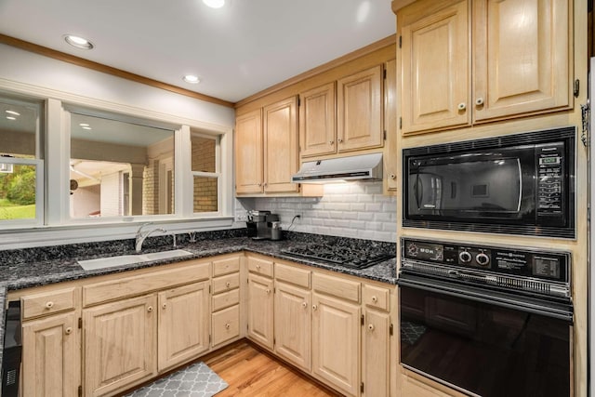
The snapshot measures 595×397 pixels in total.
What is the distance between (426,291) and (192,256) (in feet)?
5.94

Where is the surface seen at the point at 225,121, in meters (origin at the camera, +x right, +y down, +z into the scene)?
(-0.85, -0.91, 3.39)

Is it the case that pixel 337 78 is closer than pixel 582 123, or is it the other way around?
pixel 582 123

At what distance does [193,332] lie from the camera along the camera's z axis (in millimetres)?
2461

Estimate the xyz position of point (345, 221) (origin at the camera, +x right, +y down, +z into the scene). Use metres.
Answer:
(0.46, 0.23, 2.79)

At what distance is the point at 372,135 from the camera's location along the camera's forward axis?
2201 mm

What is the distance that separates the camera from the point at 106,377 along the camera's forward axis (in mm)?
2010

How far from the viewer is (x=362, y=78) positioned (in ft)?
7.40

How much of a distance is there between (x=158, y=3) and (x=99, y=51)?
89 centimetres

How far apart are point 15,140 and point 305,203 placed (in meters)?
2.49

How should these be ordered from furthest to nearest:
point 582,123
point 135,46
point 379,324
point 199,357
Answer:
point 199,357 → point 135,46 → point 379,324 → point 582,123

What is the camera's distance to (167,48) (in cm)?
218

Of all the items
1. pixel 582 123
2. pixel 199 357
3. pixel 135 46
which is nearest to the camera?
pixel 582 123

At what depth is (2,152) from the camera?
216cm

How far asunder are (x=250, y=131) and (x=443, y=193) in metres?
2.27

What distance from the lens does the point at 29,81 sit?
2.14 m

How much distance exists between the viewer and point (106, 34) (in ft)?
6.54

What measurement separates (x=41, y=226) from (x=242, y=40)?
2.08m

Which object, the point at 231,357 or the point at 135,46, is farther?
the point at 231,357

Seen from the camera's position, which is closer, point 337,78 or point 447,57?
point 447,57

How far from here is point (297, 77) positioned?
2.69 m

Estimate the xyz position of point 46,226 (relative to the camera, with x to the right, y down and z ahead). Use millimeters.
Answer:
(-1943, 216, 2232)

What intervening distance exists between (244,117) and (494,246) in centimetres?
274
